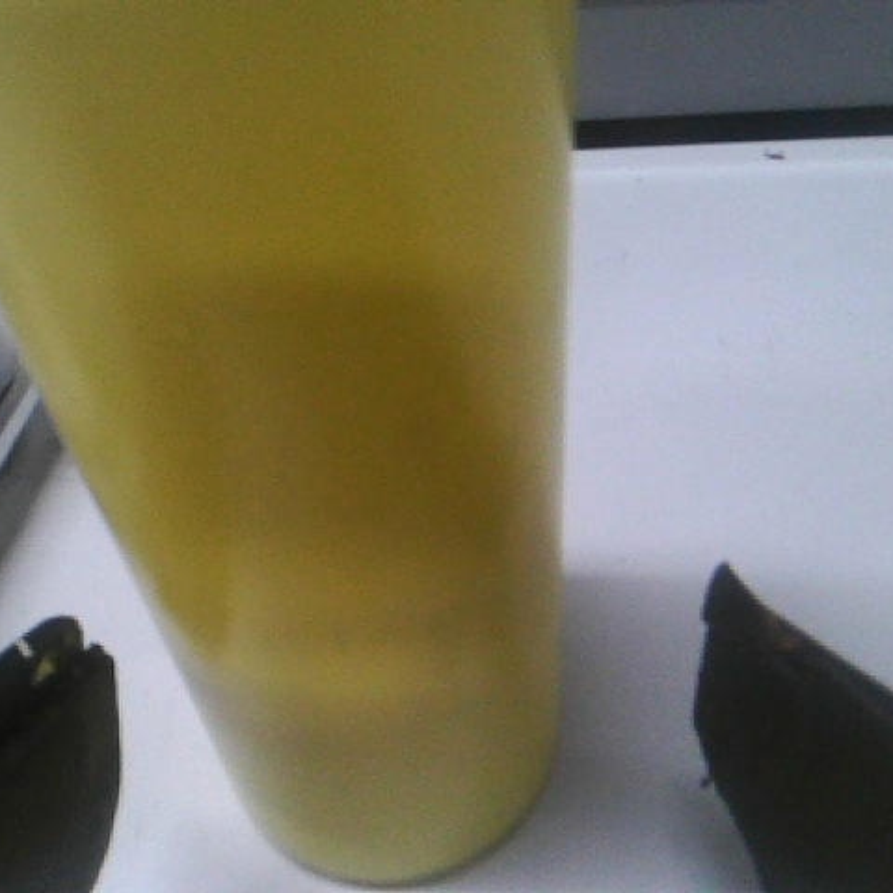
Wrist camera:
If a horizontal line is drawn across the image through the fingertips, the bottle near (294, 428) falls above it.
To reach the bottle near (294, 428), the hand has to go left.
